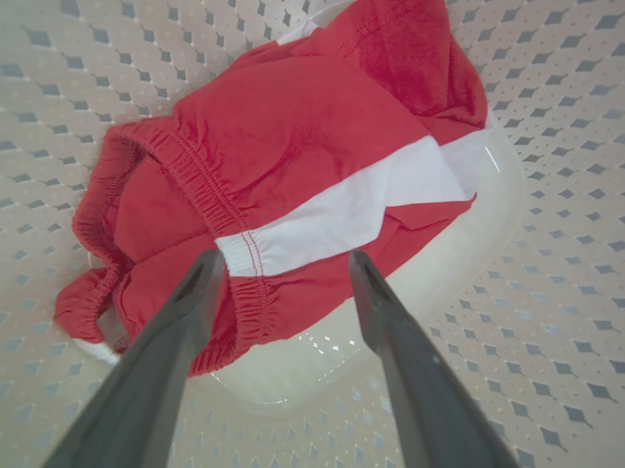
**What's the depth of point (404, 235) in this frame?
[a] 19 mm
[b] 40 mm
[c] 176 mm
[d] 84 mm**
c

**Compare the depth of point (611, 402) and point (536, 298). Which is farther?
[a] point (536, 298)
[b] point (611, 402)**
a

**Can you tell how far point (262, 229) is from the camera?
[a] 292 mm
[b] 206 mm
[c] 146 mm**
c

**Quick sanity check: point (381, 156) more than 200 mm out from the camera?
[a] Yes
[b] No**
b

